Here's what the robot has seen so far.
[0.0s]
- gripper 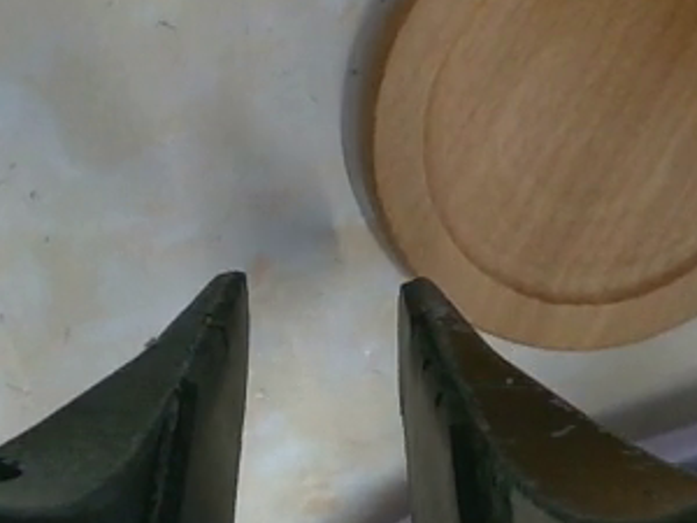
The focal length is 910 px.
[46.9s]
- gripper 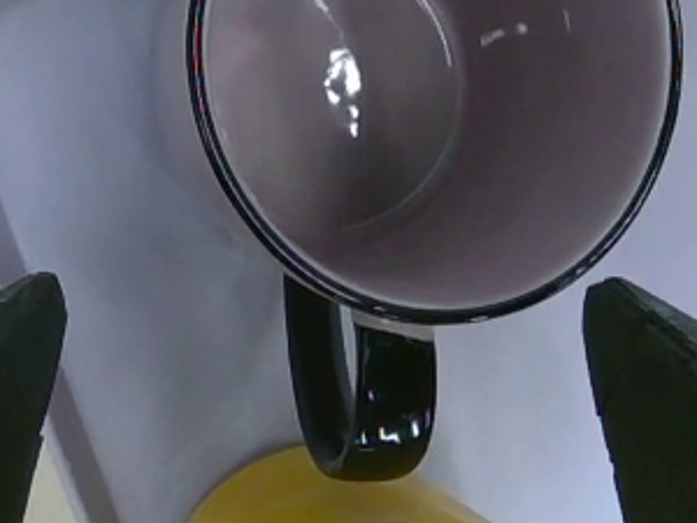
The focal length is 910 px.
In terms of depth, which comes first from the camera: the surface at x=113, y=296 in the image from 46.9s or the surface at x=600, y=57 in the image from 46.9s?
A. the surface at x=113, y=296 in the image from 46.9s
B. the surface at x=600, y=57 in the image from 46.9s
B.

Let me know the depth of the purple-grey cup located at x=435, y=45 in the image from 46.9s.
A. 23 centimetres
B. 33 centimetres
A.

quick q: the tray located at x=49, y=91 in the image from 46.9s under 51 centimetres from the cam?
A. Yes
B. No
A.

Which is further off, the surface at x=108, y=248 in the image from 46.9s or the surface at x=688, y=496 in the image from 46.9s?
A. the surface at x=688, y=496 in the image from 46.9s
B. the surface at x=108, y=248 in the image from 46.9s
B.

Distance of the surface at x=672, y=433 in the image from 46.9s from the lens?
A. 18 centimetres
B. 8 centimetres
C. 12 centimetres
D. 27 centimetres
C.

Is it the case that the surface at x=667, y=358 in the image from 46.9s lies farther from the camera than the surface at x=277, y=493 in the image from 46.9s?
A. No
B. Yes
A.

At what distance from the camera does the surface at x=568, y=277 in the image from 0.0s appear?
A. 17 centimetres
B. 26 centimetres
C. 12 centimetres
A.

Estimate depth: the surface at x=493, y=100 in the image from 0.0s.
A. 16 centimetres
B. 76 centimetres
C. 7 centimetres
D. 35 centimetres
A.

